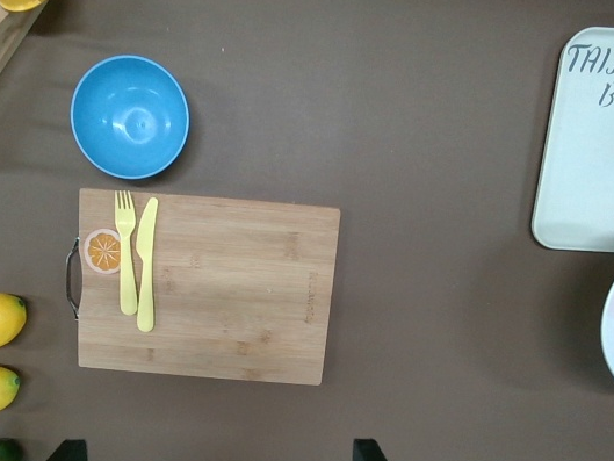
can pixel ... no can in this image
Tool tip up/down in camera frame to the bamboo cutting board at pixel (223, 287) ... up
